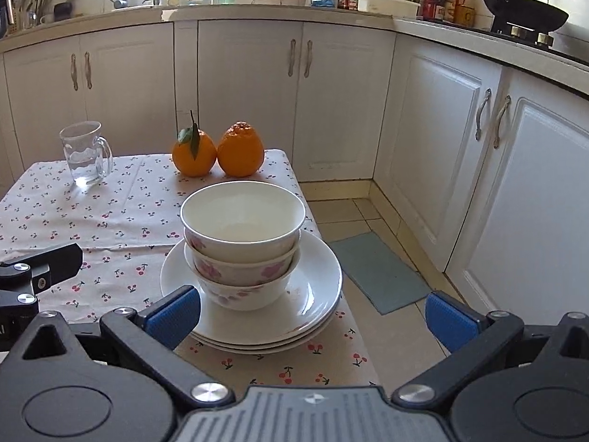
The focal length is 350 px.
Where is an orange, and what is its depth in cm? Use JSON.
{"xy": [241, 147], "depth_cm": 55.7}
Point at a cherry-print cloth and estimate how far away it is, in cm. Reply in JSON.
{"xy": [123, 221], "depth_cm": 45.2}
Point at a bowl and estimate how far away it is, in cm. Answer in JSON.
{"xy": [235, 221], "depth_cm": 32.6}
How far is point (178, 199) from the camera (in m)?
0.52
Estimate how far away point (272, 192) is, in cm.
33.4
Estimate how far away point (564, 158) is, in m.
0.60
